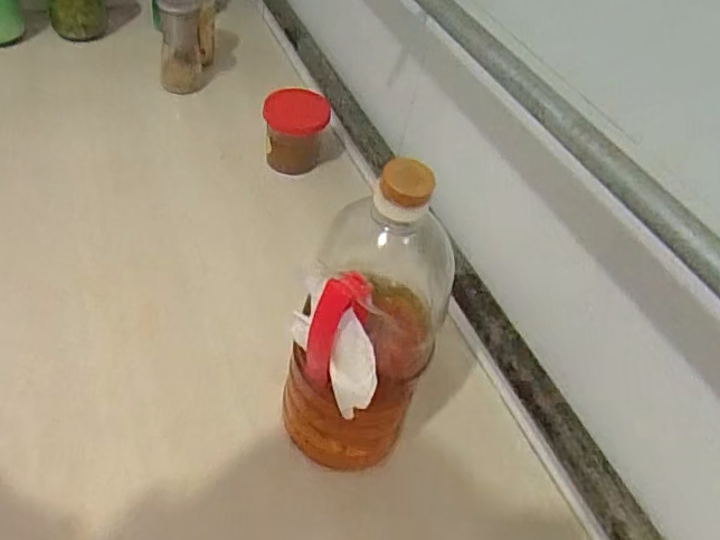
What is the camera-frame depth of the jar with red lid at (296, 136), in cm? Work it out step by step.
Opposite edges: (296, 87), (296, 175)
Real size across the line of sight ≈ 11.5 cm
Size in the image = 175 − 87 = 88 px
Focal length ≈ 630 px
Distance = focal length × real size ÷ size in the image = 630 × 11.5 ÷ 88 = 82.3 cm
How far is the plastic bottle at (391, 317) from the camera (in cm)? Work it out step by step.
Opposite edges: (420, 160), (326, 468)
Real size across the line of sight ≈ 24.3 cm
Size in the image = √((420 − 326)² + (468 − 160)²) = 322 px
Distance = focal length × real size ÷ size in the image = 630 × 24.3 ÷ 322 = 47.5 cm
